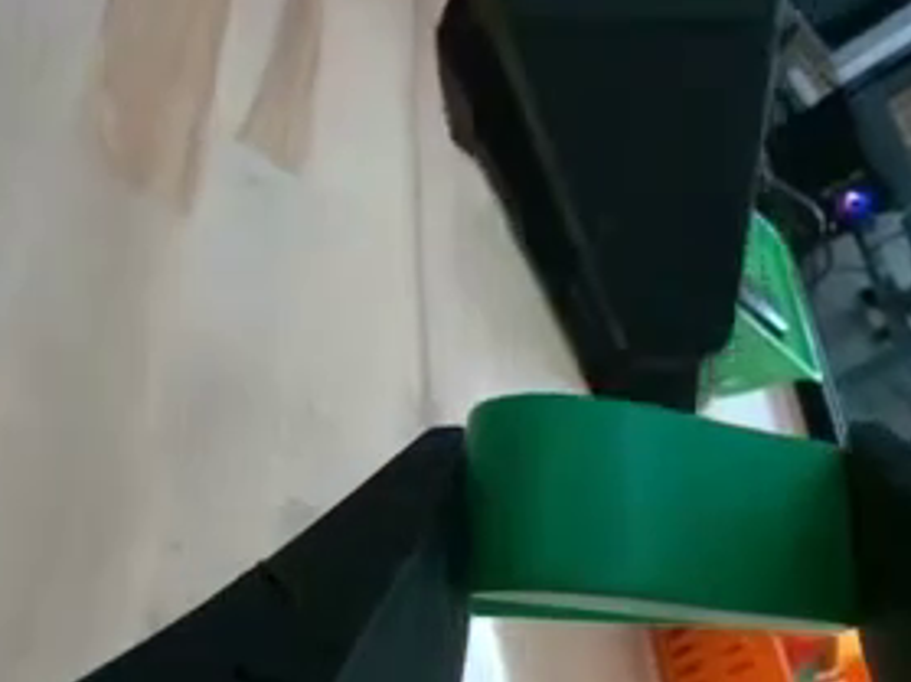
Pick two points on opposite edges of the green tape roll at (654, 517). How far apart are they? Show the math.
Physical size ≈ 3.4 cm
Edges: (471, 503), (846, 519)
Apparent size = sqrt((846 - 471)^2 + (519 - 503)^2) = 375 px
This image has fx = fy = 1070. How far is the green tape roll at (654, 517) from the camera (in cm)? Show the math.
Depth = focal length * physical size / apparent size = 1070 * 3.4 / 375 = 9.7 cm
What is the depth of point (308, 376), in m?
0.339
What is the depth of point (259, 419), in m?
0.313
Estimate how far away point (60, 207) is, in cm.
29.2
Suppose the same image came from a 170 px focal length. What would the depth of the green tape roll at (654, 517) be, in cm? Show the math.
Depth = focal length * physical size / apparent size = 170 * 3.4 / 375 = 1.5 cm
